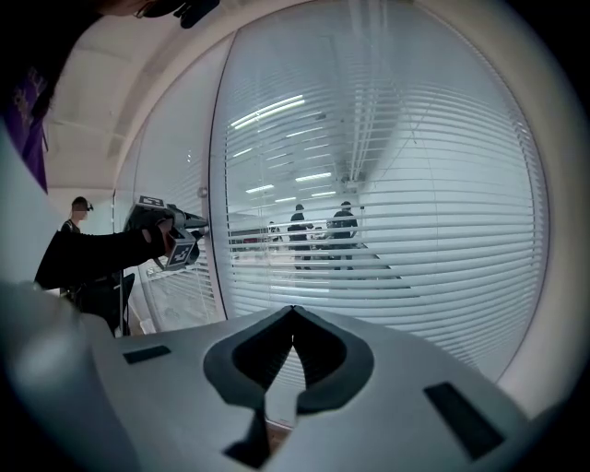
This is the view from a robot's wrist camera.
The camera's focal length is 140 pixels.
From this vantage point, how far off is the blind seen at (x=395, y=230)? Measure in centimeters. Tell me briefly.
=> The blind seen at (x=395, y=230) has a depth from the camera of 22.6 cm.
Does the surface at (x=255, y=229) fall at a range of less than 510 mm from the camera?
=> Yep.
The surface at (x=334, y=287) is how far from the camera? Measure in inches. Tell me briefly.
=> The estimated depth of the surface at (x=334, y=287) from the camera is 10.7 in.
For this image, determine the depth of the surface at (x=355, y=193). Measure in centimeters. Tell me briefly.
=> In this image, the depth of the surface at (x=355, y=193) is roughly 24.6 cm.
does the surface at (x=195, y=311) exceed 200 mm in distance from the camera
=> Yep.
